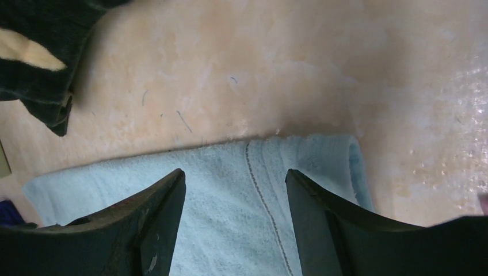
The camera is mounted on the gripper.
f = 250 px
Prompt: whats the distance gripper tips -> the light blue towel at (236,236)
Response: 0.094 m

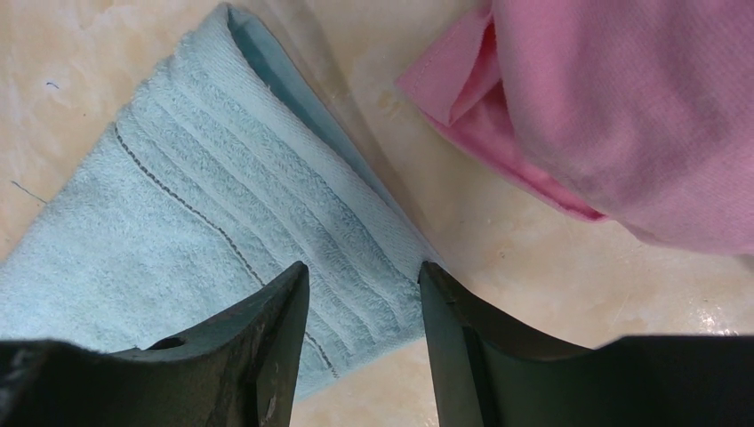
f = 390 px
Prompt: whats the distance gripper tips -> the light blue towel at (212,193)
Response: 0.075 m

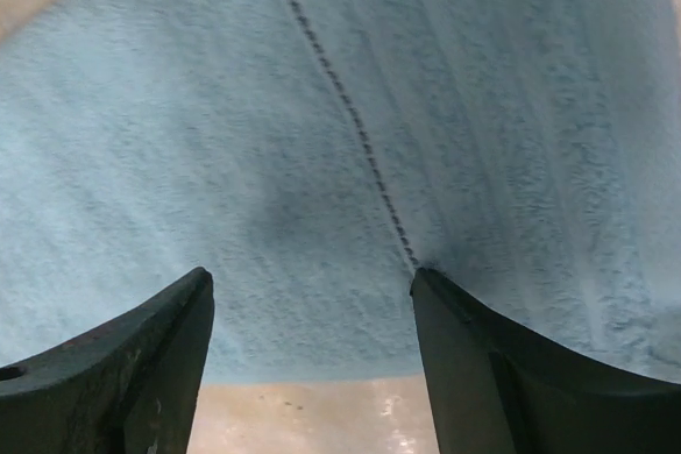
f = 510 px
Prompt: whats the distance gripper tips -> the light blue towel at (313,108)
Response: 0.049 m

